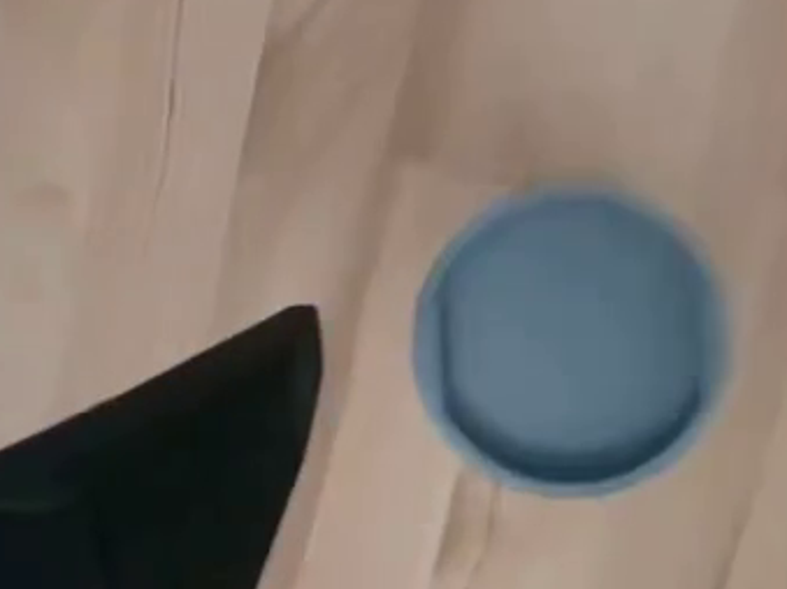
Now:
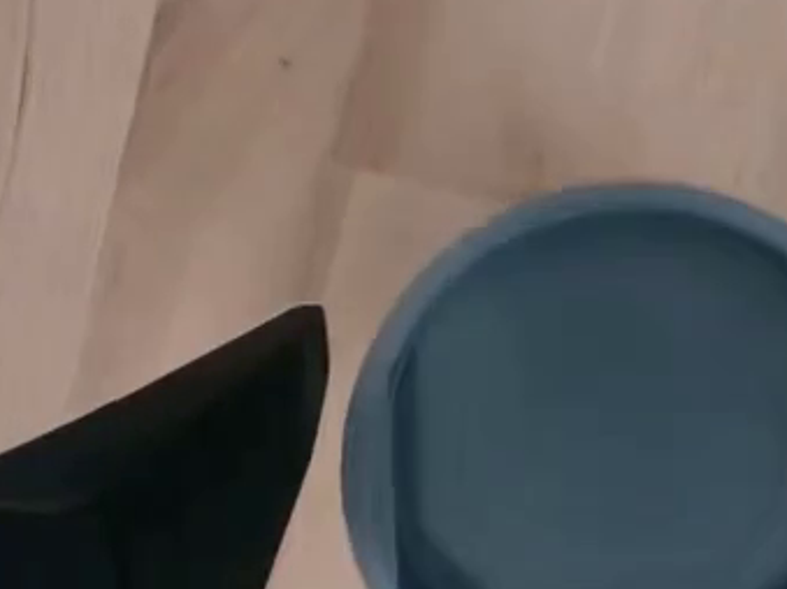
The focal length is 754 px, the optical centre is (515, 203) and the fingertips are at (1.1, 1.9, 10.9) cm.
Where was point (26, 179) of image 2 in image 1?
[175, 170]
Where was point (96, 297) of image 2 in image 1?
[225, 257]
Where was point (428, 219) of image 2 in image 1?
[455, 197]
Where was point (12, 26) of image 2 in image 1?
[162, 59]
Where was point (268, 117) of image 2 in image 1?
[342, 125]
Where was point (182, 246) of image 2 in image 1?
[284, 218]
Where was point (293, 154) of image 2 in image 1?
[360, 150]
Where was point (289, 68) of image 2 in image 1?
[357, 91]
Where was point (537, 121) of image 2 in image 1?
[532, 126]
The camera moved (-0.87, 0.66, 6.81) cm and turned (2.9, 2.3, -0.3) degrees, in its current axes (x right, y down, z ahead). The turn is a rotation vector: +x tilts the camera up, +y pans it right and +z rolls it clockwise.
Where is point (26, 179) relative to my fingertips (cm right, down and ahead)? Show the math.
Same point in image 1: (175, 170)
Lens distortion: small
Corrected for the turn = (175, 170) rotated by (-2.9, -2.3, 0.3) degrees = (138, 206)
Shift in x = 138 - 26 = 112 px
Pixels from centre = 138 - 515 = -377 px
Depth = (focal length · move right - pixels from centre · move ahead) / shift = (754 · (-0.87) - (-377) · 6.81) / 112 = (-655.98 - (-2567.37)) / 112 = 1911.39 / 112 = 17.1 cm
Right of the camera = (x - centre x) · depth / focal length = (26 - 515) · 17.1 / 754 = -11.1 cm
Down from the camera = (y - centre y) · depth / focal length = (179 - 203) · 17.1 / 754 = -0.5 cm
Offset = (right, down, depth) - fingertips = (-11.1, -0.5, 17.1) - (1.1, 1.9, 10.9) = (-12.2, -2.4, 6.2) cm
If I closed now, would that point be between the fingertips? no
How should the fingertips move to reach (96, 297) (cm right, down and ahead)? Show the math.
Same point in image 1: (225, 257)
Lens distortion: small
Corrected for the turn = (225, 257) rotated by (-2.9, -2.3, 0.3) degrees = (188, 295)
Shift in x = 188 - 96 = 92 px
Pixels from centre = 188 - 515 = -327 px
Depth = (focal length · move right - pixels from centre · move ahead) / shift = (754 · (-0.87) - (-327) · 6.81) / 92 = (-655.98 - (-2226.87)) / 92 = 1570.89 / 92 = 17.1 cm
Right of the camera = (x - centre x) · depth / focal length = (96 - 515) · 17.1 / 754 = -9.5 cm
Down from the camera = (y - centre y) · depth / focal length = (297 - 203) · 17.1 / 754 = 2.1 cm
Offset = (right, down, depth) - fingertips = (-9.5, 2.1, 17.1) - (1.1, 1.9, 10.9) = (-10.6, 0.2, 6.2) cm
If I closed now, would that point be between the fingertips? no
